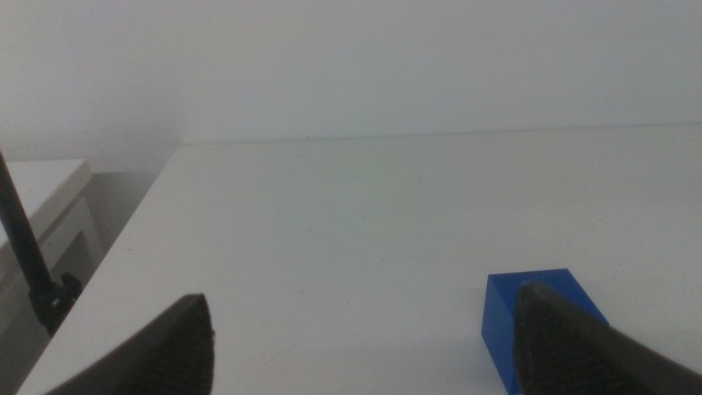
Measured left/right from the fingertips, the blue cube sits 3.6 inches right.
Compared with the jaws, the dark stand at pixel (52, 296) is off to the left.
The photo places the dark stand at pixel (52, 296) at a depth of 17.4 inches.
